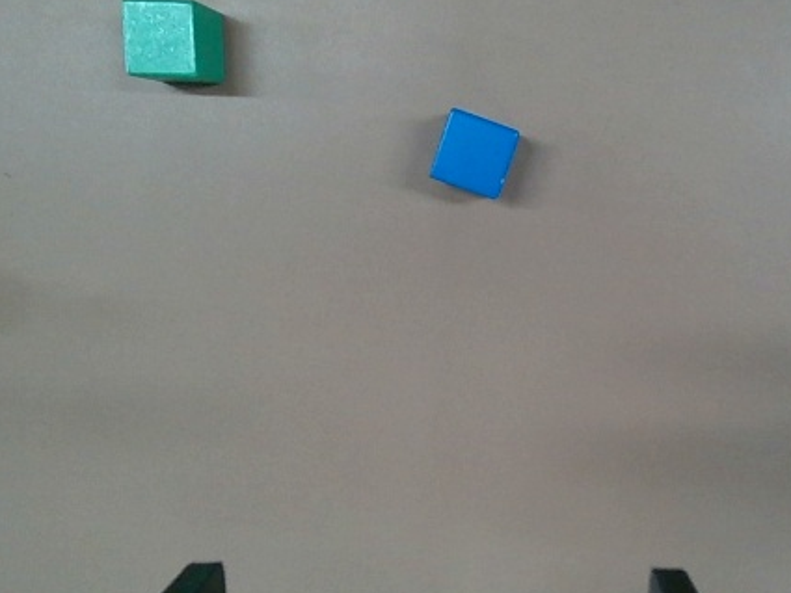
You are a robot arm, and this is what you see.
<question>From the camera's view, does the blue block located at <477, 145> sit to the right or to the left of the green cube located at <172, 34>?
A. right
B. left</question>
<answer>A</answer>
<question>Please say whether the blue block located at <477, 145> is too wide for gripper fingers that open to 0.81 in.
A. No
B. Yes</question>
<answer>B</answer>
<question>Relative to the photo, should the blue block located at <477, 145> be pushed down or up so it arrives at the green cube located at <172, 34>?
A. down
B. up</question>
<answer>B</answer>
